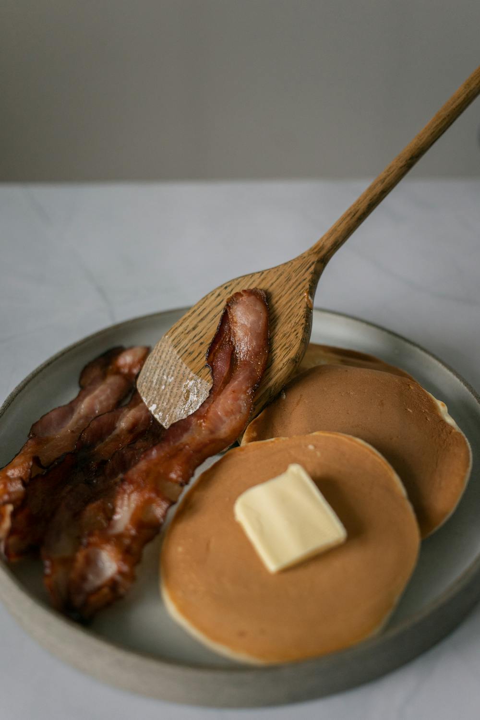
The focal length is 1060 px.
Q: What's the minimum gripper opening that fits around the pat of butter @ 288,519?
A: About 37mm, judging by the image.
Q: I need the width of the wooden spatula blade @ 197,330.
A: I'd say 55mm.
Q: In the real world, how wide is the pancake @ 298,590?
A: 95mm, roughly.
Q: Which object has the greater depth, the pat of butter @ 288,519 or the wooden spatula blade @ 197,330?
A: The wooden spatula blade is deeper.
